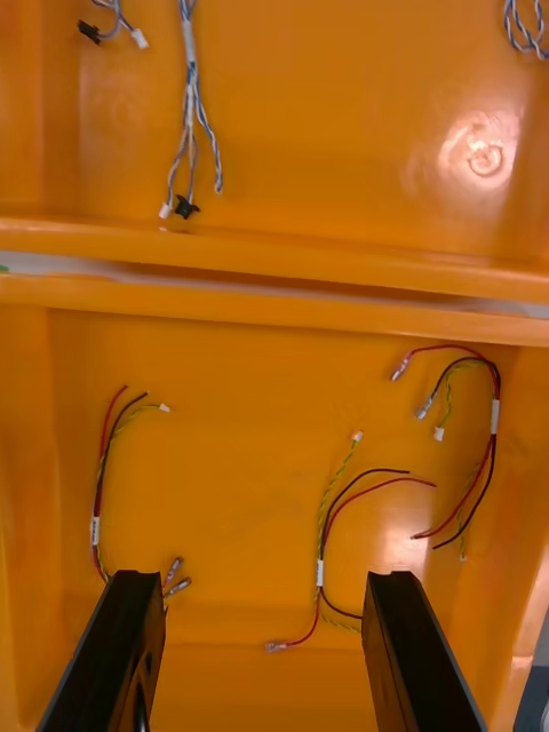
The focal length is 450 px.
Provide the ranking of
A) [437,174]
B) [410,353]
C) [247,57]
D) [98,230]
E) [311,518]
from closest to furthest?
[98,230] → [247,57] → [437,174] → [410,353] → [311,518]

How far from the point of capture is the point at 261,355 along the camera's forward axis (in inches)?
11.46

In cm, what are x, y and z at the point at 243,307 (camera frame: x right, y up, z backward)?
(-1.0, 2.8, -21.8)

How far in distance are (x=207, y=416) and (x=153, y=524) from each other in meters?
0.092

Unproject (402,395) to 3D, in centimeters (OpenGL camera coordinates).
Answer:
(9.2, -2.0, -30.2)

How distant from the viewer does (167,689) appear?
0.328 metres

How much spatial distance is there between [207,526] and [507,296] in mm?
243

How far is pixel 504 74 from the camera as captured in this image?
0.251 meters

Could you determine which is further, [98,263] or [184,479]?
[184,479]

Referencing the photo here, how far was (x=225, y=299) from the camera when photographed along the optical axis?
21.7 cm

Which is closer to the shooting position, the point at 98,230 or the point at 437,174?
the point at 98,230

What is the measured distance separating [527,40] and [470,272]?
0.143 meters

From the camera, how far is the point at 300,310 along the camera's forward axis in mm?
220

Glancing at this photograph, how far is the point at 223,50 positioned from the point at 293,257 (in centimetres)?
12.8

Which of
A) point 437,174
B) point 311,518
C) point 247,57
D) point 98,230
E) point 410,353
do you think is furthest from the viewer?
point 311,518

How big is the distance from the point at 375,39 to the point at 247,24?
7.0 centimetres

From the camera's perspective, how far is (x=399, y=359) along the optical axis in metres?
0.295

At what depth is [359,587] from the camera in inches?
13.51

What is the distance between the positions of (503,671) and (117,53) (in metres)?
0.443

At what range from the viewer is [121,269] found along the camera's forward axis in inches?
8.59

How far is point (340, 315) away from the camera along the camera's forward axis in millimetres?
221

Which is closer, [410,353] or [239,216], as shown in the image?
[239,216]

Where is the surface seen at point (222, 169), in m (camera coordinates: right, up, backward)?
(-0.024, 0.113, -0.259)
